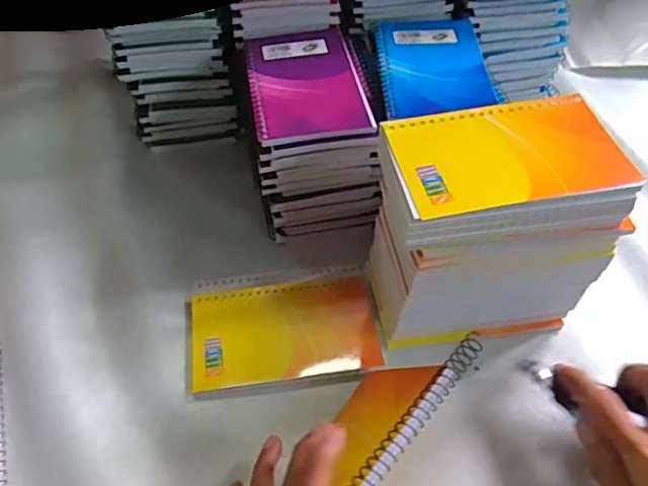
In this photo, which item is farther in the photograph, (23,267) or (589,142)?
(23,267)

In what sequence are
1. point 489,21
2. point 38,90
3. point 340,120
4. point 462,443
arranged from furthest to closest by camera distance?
point 38,90 > point 489,21 > point 340,120 > point 462,443

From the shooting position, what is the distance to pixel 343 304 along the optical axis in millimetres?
430

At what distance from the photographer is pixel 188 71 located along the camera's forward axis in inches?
20.29

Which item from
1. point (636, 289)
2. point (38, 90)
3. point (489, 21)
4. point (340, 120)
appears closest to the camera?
point (340, 120)

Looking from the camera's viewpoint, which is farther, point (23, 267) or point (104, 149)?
point (104, 149)

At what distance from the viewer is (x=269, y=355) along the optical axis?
0.405 m

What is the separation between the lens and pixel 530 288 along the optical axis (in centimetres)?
39.0

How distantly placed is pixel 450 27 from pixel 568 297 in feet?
0.777

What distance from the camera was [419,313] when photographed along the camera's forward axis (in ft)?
1.247

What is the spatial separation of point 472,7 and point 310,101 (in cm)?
18.9

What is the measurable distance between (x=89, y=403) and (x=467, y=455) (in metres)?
0.245

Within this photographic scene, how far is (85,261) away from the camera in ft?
1.513

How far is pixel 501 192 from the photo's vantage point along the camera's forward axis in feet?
1.046

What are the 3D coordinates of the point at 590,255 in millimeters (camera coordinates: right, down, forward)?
(167, 8, 363)

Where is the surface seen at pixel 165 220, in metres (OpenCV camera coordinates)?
(-0.137, -0.020, 0.501)

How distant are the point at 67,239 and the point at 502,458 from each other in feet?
1.206

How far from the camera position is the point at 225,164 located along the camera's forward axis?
544 mm

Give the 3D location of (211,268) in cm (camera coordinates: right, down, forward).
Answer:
(-9.1, 2.1, 46.6)

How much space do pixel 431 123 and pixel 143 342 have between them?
0.251 meters

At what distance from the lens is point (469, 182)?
1.057 feet

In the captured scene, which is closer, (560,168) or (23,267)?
(560,168)

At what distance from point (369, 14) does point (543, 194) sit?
262mm
